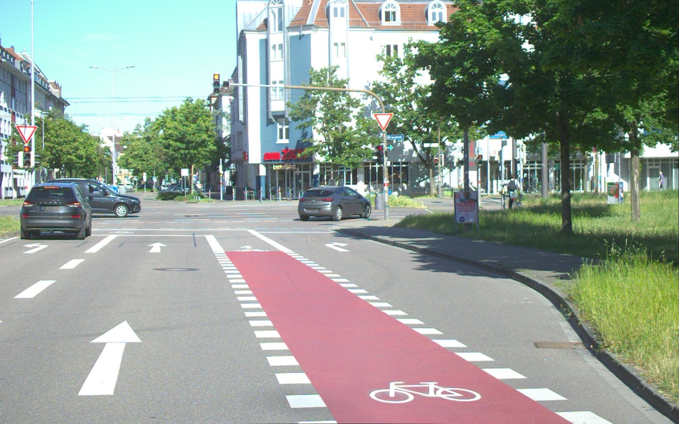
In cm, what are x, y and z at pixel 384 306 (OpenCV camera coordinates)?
(64, 132, 1629)

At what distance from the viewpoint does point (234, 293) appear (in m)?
18.2

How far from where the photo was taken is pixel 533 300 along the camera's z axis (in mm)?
17247

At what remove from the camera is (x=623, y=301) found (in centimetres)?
1250

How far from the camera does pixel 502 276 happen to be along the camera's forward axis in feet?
72.2

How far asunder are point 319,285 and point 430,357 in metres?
8.21

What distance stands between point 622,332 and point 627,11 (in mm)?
11000

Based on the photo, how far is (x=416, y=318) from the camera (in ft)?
48.6

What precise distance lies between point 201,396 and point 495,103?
21844 millimetres

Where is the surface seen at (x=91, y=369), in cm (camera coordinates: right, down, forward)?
(-213, 139, 1047)

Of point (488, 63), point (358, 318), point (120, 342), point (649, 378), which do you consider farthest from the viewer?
point (488, 63)

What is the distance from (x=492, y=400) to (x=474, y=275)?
13359 millimetres

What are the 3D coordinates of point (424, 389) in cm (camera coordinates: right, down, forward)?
(69, 142, 953)

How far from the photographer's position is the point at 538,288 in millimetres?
19017

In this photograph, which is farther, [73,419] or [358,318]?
[358,318]

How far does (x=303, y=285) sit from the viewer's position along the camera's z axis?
64.0ft

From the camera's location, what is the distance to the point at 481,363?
35.8ft

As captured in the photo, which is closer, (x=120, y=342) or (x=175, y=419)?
(x=175, y=419)

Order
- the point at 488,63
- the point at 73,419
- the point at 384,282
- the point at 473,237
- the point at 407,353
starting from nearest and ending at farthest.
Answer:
1. the point at 73,419
2. the point at 407,353
3. the point at 384,282
4. the point at 488,63
5. the point at 473,237

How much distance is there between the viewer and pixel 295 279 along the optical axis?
67.5 feet

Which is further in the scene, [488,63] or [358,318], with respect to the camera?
[488,63]

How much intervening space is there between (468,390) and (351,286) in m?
10.1

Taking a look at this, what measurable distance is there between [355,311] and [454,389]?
6032 mm
